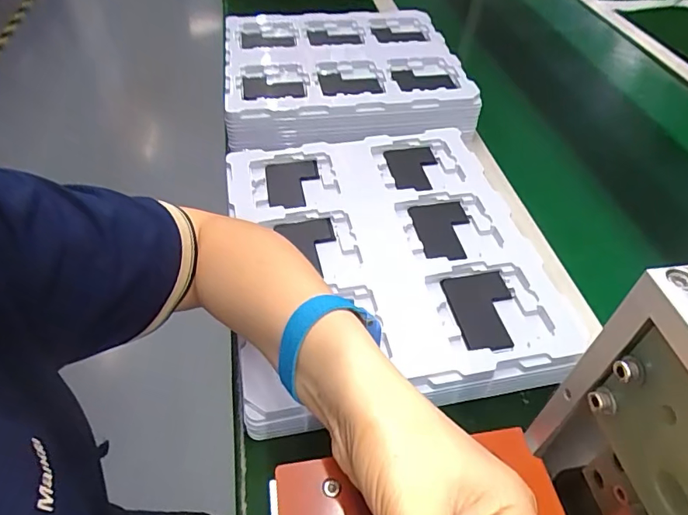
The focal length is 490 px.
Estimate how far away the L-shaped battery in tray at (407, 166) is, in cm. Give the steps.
Edges: (386, 163), (436, 163)
Physical size: about 5.7 cm
Size in pixels = 436 - 386 = 50 px
Distance from the camera = focal length * physical size / size in pixels = 490 * 5.7 / 50 = 55.9 cm
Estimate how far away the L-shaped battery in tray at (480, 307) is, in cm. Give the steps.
Edges: (476, 274), (476, 349)
Physical size: about 6.6 cm
Size in pixels = 349 - 274 = 75 px
Distance from the camera = focal length * physical size / size in pixels = 490 * 6.6 / 75 = 43.1 cm
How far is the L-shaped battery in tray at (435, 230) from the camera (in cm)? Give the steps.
Edges: (412, 222), (469, 222)
Physical size: about 5.6 cm
Size in pixels = 469 - 412 = 57 px
Distance from the camera = focal length * physical size / size in pixels = 490 * 5.6 / 57 = 48.1 cm
